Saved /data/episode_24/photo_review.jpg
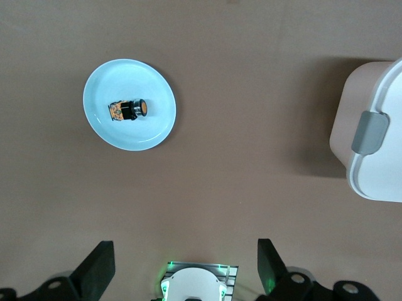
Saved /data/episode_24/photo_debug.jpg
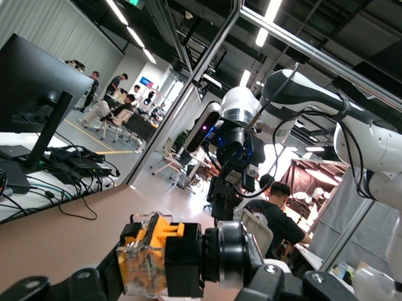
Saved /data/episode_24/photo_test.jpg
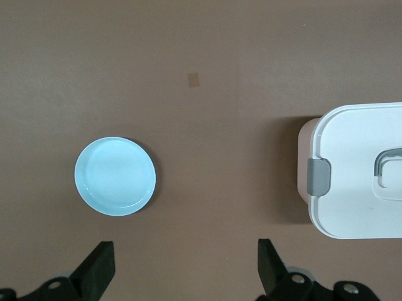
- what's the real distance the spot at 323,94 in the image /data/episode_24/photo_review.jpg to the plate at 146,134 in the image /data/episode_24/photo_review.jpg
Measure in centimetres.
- 37.1 cm.
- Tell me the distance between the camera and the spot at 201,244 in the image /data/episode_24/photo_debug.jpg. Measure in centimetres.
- 12.6 cm.
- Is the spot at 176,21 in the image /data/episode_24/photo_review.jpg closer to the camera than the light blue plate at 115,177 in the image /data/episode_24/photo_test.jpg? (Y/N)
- Y.
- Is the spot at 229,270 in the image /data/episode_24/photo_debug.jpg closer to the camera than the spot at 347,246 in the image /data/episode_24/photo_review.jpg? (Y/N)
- Y.
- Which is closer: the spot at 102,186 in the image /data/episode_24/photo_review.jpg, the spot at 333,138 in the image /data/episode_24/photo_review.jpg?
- The spot at 333,138 in the image /data/episode_24/photo_review.jpg.
